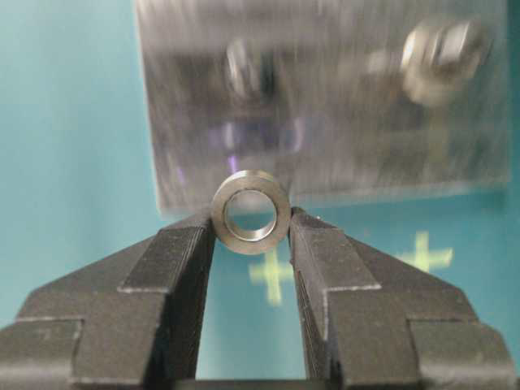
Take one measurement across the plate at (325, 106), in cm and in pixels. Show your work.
Real size: about 15.0 cm
Edge pixels: (148, 107), (506, 104)
Apparent size = sqrt((506 - 148)^2 + (107 - 104)^2) = 358 px
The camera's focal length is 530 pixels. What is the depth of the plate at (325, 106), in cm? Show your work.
Depth = focal length * real size / apparent size = 530 * 15.0 / 358 = 22.2 cm
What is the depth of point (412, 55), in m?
0.215
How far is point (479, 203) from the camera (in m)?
0.252
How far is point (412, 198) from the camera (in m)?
0.252
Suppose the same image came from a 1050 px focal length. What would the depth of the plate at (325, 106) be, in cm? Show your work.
Depth = focal length * real size / apparent size = 1050 * 15.0 / 358 = 44.0 cm
